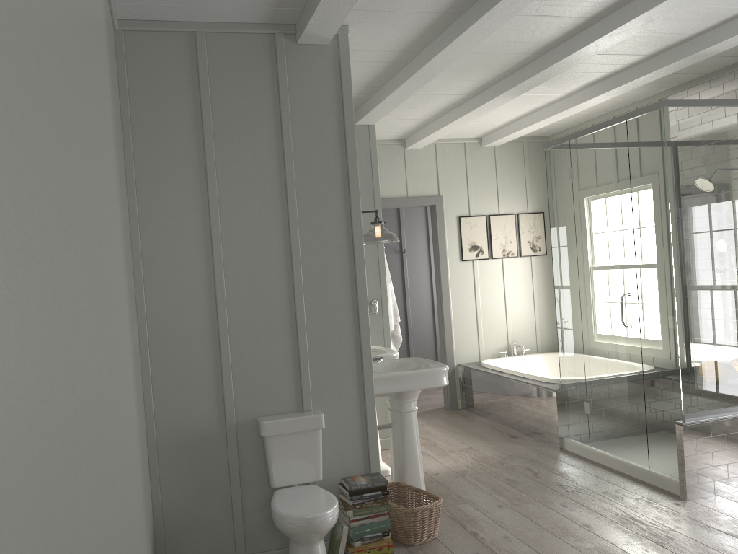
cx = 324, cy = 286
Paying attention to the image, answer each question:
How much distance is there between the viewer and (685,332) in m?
3.79

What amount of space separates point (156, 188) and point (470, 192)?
13.8 ft

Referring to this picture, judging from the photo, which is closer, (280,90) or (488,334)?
(280,90)

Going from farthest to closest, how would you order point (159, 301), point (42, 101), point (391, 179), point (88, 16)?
point (391, 179) > point (159, 301) > point (88, 16) > point (42, 101)

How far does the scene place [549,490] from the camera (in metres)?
4.07

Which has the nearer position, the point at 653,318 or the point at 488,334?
the point at 653,318

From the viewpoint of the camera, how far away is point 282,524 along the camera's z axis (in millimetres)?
2836

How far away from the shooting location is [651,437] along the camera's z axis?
405cm

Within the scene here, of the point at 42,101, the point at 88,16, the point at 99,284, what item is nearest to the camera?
the point at 42,101

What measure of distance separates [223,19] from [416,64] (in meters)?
1.32

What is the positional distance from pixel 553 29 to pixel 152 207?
2.46 m

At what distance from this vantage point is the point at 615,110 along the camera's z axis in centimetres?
581

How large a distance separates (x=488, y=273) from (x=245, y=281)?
13.2 feet

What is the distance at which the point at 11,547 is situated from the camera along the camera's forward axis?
51 cm

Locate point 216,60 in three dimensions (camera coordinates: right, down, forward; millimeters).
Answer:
(-541, -1135, 3200)

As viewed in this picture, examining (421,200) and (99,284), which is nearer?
(99,284)

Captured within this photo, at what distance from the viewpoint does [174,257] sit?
10.3 ft

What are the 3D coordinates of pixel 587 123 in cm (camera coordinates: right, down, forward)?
(256, -159, 619)

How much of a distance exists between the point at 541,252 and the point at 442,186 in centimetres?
132

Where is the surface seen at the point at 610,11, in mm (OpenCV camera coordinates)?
(1542, -1482, 3435)

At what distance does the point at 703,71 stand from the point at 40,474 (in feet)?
17.9

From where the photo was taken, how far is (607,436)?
446cm

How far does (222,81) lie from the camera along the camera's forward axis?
3.21m
